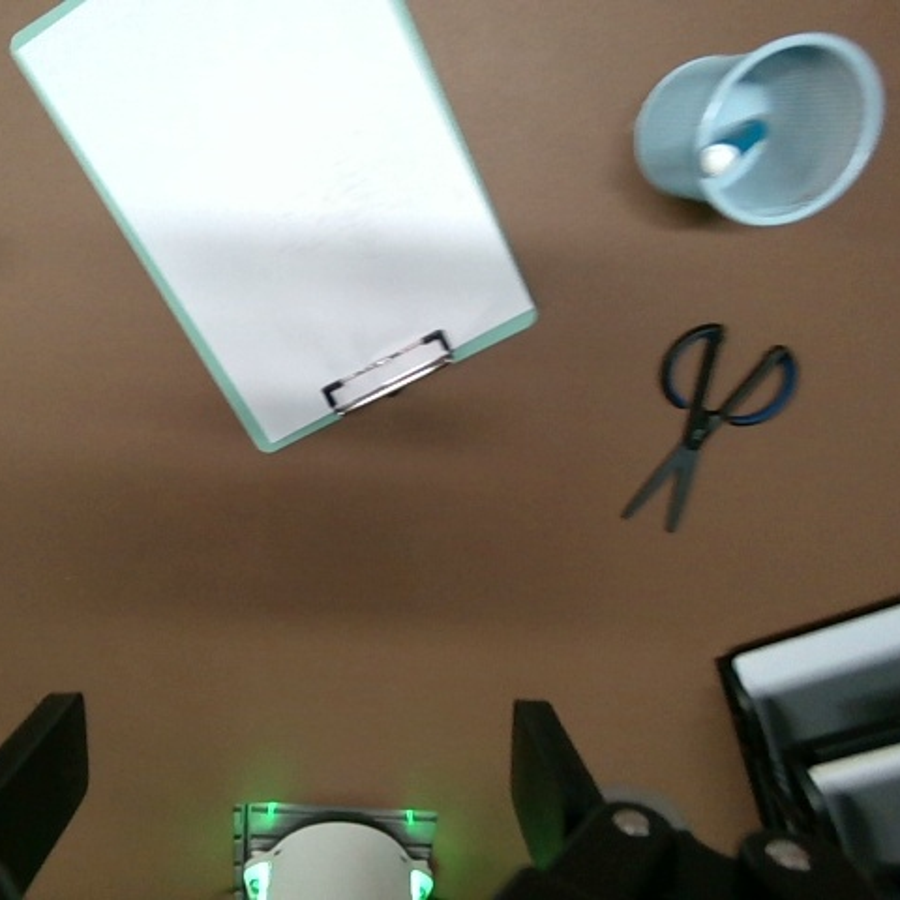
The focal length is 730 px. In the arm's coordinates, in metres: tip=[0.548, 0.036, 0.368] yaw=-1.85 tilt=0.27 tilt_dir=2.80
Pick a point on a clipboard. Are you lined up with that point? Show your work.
Clipboard: pixel (276, 209)
Where the gripper would land: (340, 337)
Error right in the picture ≈ -0.040 m
Error up in the picture ≈ 0.086 m
Picture right, in the arm's axes = (cos(yaw), sin(yaw)) = (cos(-1.85), sin(-1.85)) = (-0.276, -0.961)
Picture up, in the arm's axes = (-sin(yaw), cos(yaw)) = (0.961, -0.276)
Move = error right * picture right + error up * picture up = -0.040 * (-0.276, -0.961) + 0.086 * (0.961, -0.276) = (0.094, 0.015) m
Target = tip + move = (0.548, 0.036) + (0.094, 0.015) = (0.642, 0.051) m
Length of the move = sqrt(0.094^2 + 0.015^2) = 0.095 m
Lined up (within 0.02 m)? 0.095 >= 0.02, so no
